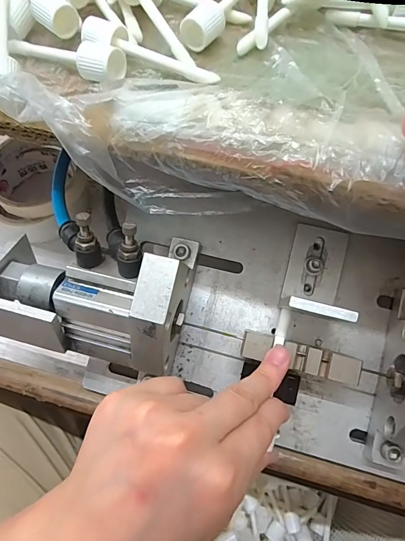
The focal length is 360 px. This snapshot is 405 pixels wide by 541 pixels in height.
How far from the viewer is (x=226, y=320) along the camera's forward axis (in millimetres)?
256

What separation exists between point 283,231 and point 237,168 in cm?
10.4

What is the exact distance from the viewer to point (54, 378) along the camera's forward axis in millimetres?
277

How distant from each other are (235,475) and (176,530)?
0.094 feet

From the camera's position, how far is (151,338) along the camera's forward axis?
20.1 cm

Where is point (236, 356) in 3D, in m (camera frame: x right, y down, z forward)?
(0.024, 0.060, 0.252)

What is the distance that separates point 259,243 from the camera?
25.8cm

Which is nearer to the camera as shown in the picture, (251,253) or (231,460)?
(231,460)

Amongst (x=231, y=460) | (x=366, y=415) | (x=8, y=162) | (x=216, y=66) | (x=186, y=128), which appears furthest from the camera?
(x=8, y=162)

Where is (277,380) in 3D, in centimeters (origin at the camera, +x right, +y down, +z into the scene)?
(4.2, 6.2, 20.3)

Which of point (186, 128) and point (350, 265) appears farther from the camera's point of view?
point (350, 265)

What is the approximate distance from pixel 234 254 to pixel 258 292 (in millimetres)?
31

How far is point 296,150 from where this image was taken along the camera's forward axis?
0.153 metres

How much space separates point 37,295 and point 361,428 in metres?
0.227

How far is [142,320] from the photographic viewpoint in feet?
0.636

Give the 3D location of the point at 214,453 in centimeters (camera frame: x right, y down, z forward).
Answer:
(0.5, 7.0, 13.9)

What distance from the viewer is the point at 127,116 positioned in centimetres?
17.6

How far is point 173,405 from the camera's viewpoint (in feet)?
0.527

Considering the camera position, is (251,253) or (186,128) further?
(251,253)

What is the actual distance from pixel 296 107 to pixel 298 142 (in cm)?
2.1

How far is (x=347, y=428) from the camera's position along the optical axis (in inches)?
9.45

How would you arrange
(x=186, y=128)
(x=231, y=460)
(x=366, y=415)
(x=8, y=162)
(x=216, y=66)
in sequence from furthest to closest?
(x=8, y=162) → (x=366, y=415) → (x=216, y=66) → (x=186, y=128) → (x=231, y=460)

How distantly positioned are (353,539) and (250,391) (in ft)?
1.223
